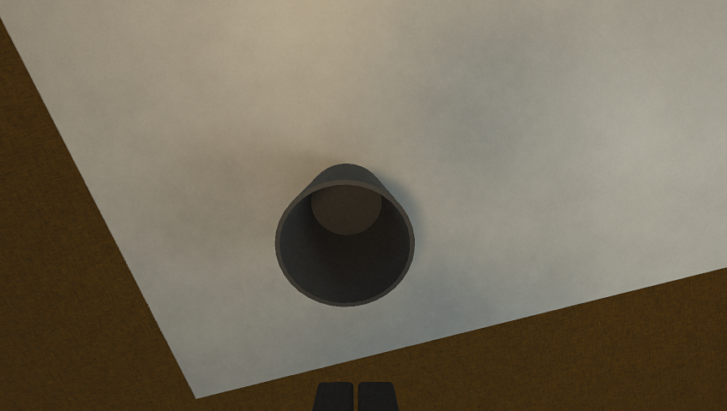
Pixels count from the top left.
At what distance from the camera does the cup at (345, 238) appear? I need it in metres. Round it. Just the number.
0.38
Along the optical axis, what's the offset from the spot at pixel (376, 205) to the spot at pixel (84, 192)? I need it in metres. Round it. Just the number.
0.66
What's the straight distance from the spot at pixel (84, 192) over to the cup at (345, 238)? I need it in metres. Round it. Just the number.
0.88
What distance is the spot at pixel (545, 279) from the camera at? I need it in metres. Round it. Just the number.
0.41
